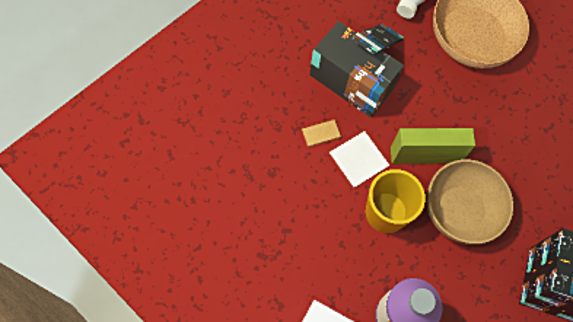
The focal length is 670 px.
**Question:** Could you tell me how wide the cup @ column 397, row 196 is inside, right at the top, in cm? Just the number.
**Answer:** 7

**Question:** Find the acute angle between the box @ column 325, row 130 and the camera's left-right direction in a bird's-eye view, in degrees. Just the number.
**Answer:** 18

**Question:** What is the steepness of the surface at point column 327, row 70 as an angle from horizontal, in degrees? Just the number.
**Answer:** 90

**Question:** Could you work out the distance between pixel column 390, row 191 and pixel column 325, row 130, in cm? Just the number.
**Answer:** 14

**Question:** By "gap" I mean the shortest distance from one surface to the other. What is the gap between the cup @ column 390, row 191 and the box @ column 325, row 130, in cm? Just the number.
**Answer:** 10

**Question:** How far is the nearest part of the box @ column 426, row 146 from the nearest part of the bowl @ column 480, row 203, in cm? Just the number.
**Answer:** 1

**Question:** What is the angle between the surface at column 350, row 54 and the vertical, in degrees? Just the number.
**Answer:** 90

